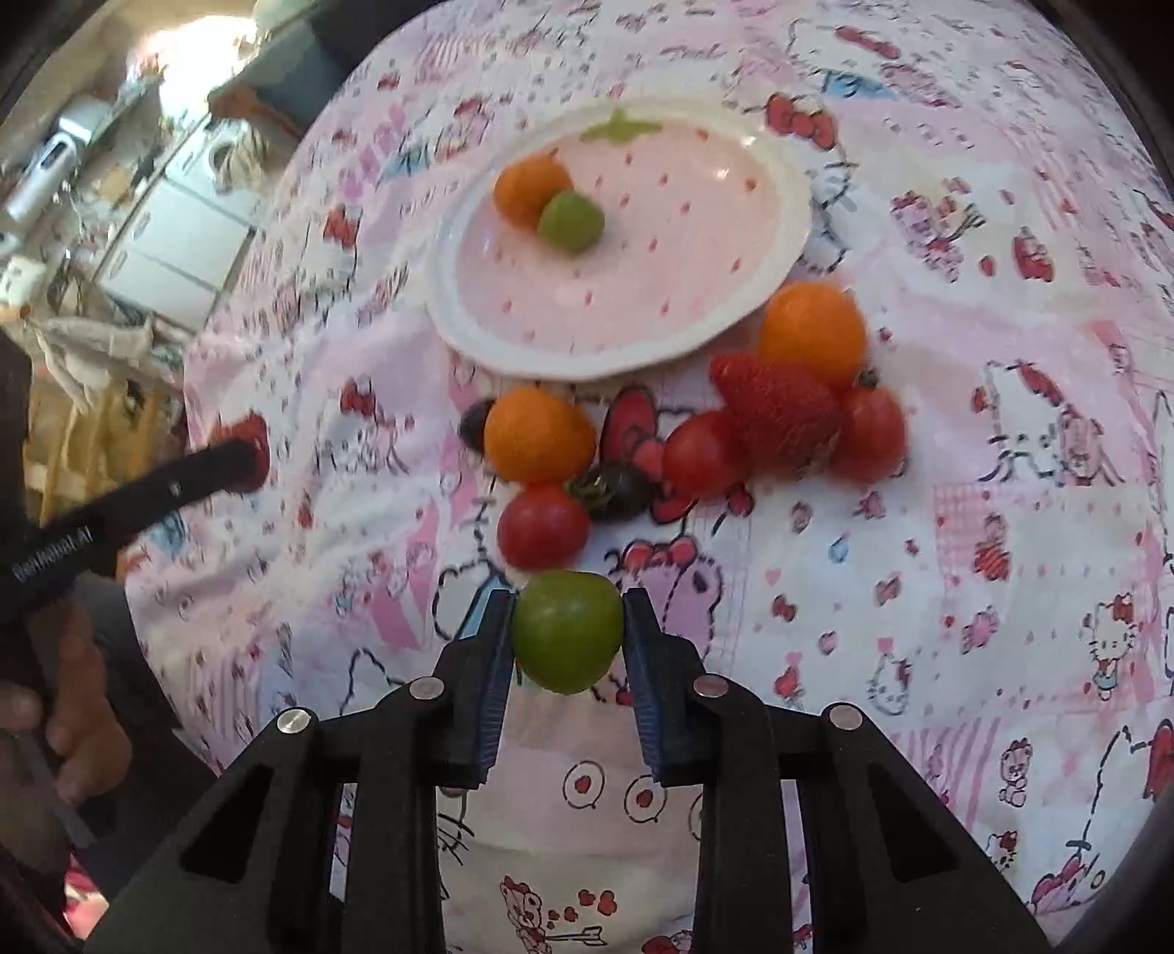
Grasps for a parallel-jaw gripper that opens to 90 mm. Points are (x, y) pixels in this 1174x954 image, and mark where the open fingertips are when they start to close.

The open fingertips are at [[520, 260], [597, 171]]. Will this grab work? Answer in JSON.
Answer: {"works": true}

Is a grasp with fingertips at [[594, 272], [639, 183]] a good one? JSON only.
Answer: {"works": false, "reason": "slips"}

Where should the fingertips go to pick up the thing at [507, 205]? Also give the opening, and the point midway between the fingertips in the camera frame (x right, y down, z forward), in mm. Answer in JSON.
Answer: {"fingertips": [[519, 250], [590, 175]], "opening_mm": 63, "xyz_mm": [-7, -149, 211]}

